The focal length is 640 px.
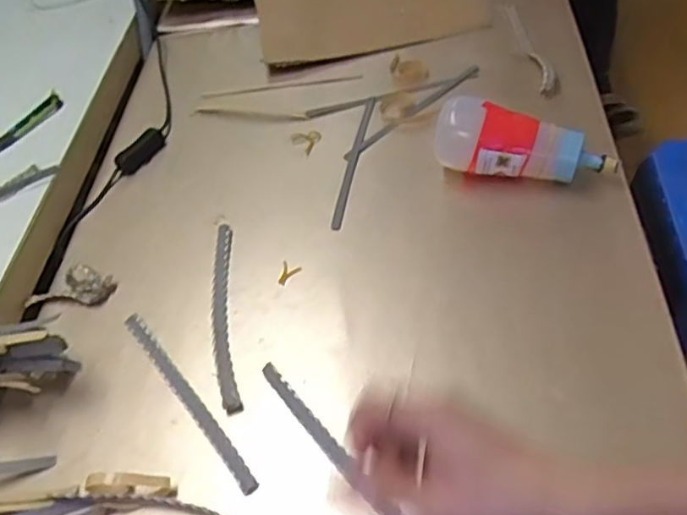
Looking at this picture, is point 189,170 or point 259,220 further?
point 189,170

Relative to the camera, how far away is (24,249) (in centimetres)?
60.4

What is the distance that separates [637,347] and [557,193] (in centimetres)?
16.1

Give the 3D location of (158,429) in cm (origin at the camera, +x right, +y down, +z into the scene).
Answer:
(-14.0, 13.0, 48.6)

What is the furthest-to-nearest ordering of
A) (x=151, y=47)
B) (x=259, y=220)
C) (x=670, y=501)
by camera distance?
(x=151, y=47)
(x=259, y=220)
(x=670, y=501)

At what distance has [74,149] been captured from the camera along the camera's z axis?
0.66m

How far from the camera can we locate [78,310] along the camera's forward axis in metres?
0.57

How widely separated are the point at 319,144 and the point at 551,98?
0.24m

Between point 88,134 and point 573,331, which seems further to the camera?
point 88,134

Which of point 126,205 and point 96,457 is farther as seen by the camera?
point 126,205

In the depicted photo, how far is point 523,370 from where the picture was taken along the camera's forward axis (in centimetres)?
47.7

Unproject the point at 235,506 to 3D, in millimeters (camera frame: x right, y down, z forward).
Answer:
(-74, 171, 438)

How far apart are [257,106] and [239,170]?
104 millimetres

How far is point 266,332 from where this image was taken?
1.711 feet

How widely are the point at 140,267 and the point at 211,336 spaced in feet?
0.38

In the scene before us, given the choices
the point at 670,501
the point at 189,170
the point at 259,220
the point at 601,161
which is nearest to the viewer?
the point at 670,501

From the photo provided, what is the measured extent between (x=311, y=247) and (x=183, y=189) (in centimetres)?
16.7

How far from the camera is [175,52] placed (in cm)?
80.5

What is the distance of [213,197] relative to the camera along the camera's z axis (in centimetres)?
64.1

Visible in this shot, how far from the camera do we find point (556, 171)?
0.56 metres

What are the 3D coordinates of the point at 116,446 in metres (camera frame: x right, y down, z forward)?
(-0.171, 0.143, 0.484)

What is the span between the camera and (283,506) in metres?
0.43

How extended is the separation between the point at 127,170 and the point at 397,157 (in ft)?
0.93
